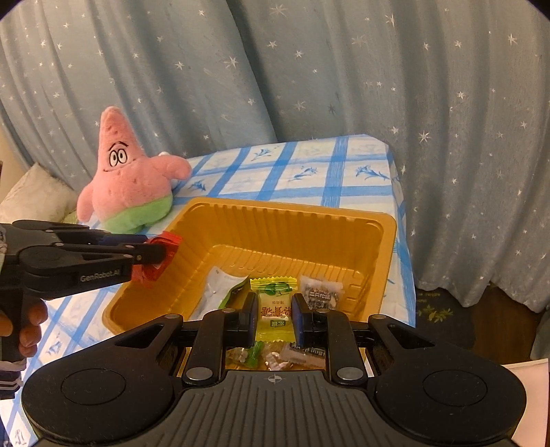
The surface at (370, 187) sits 382 millimeters from the camera.
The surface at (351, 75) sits 468 millimeters from the camera.
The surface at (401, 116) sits 491 millimeters from the camera.
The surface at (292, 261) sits 313 millimeters from the camera.
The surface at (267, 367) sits 223 millimeters from the camera.
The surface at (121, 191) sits 386 millimeters from the camera.
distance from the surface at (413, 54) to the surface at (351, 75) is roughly 159 millimeters
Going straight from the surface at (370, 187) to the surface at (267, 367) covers 301 millimeters.
